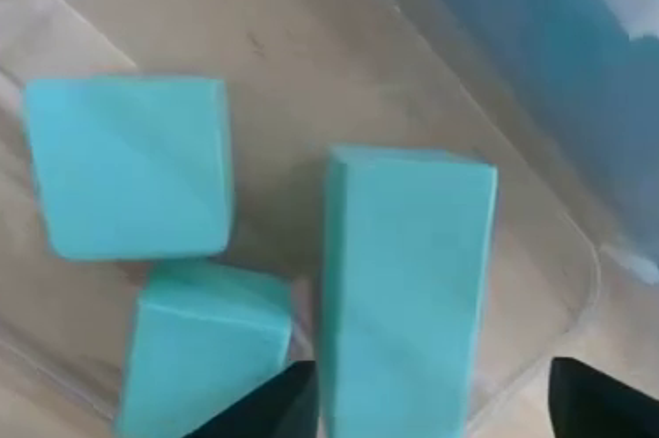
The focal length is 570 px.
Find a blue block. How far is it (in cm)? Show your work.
Position in the image: (407, 197)
Endpoints: (322, 295), (481, 304)
Size in the image = √((481 − 322)² + (304 − 295)²) = 159 px
True size ≈ 3.3 cm
Depth = focal length × true size ÷ size in the image = 570 × 3.3 ÷ 159 = 11.8 cm
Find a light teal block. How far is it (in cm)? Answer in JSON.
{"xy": [212, 328], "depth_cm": 10.9}
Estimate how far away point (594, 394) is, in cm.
8.7
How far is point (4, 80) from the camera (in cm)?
12.4
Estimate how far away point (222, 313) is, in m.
0.11
